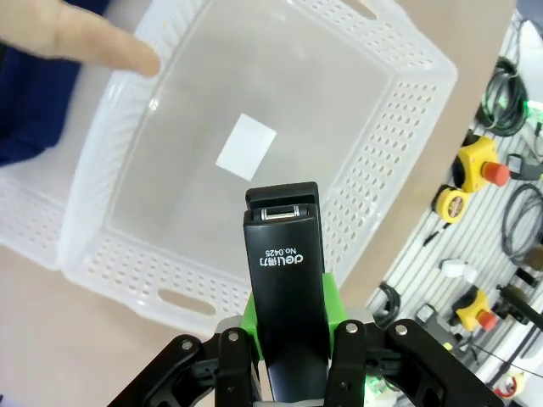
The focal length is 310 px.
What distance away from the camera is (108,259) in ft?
0.767

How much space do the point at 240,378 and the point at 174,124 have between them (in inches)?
8.52

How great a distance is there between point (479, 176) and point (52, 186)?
589mm

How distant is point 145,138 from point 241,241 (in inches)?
5.16

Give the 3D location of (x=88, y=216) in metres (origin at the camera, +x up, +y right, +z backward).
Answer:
(-0.006, -0.144, -0.212)

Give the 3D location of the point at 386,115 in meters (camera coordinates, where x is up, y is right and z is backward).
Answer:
(0.085, 0.105, -0.263)

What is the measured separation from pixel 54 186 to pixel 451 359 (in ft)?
1.027

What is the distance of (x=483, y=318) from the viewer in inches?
21.67

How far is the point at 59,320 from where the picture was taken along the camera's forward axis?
0.287 m

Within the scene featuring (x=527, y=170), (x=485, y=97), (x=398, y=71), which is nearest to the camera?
(x=398, y=71)

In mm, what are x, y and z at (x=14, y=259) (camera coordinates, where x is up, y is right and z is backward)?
(-57, -284, -251)

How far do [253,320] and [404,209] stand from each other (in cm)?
26.6

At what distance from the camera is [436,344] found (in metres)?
0.088

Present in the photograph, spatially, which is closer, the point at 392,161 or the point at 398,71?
the point at 392,161

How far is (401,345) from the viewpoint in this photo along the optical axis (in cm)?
9.1

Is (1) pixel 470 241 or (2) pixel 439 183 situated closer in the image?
(2) pixel 439 183

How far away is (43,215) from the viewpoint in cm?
22.4

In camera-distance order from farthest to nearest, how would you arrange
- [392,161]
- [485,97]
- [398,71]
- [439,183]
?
[485,97] > [439,183] > [398,71] > [392,161]

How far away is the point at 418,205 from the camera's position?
0.330 meters

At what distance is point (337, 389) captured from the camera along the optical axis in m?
0.073

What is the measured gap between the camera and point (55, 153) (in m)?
0.229

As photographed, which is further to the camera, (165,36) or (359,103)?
(359,103)

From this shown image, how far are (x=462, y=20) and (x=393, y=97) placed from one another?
0.158m
